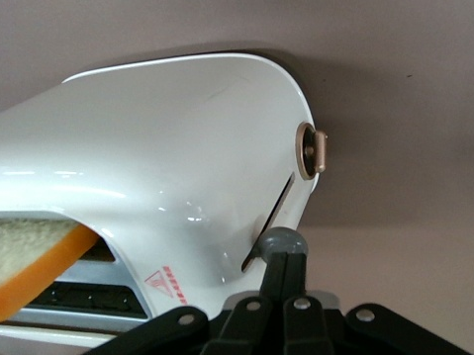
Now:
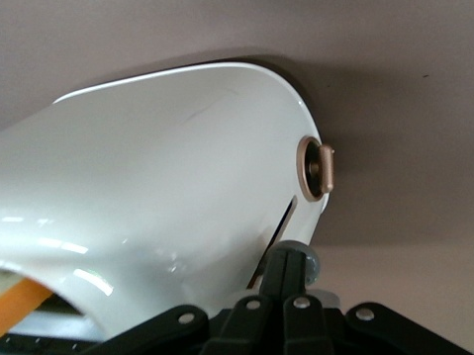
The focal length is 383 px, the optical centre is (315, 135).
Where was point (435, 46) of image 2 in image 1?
[419, 51]
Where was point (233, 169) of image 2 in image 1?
[246, 144]
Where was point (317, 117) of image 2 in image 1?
[312, 105]
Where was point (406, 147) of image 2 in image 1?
[388, 138]
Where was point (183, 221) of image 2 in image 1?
[209, 182]
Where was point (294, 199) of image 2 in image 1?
[292, 175]
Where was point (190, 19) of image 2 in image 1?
[203, 12]
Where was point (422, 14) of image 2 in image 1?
[409, 22]
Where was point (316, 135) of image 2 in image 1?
[311, 122]
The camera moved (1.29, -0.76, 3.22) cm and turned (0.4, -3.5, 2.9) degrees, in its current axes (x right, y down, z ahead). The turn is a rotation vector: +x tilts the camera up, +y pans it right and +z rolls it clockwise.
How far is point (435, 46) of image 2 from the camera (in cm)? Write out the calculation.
Match in image 1: (419, 51)
Lens distortion: small
With the camera's turn undone = (419, 51) rotated by (-0.4, 3.5, -2.9) degrees = (440, 46)
Parallax in x = 440 − 435 = 5 px, too small to triangulate
Depth ≈ 21.9 cm
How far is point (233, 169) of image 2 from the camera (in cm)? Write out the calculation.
Match in image 1: (246, 144)
Lens distortion: small
With the camera's turn undone = (246, 144) rotated by (-0.4, 3.5, -2.9) degrees = (271, 149)
Parallax in x = 271 − 233 = 38 px
Pixels from centre = 271 − 315 = -44 px
Depth = (focal length × move right − pixels from centre × move ahead) ÷ parallax = (383 × 1.29 − (-44) × 3.22) ÷ 38 = (494.07 − (-141.68)) ÷ 38 = 635.75 ÷ 38 = 16.7 cm
